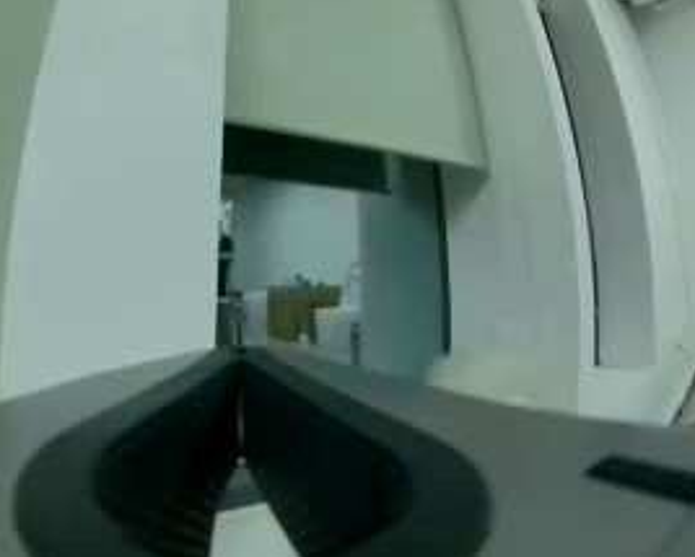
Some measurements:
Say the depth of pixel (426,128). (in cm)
89.5cm.
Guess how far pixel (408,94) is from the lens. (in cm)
83.2cm.
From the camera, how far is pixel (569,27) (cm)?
146.8cm.
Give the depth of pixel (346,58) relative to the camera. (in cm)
72.2cm.
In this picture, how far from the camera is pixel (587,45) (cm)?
144.0cm.
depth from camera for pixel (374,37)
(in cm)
76.0cm.
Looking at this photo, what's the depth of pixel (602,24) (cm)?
141.0cm.
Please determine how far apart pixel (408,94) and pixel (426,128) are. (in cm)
9.9cm.
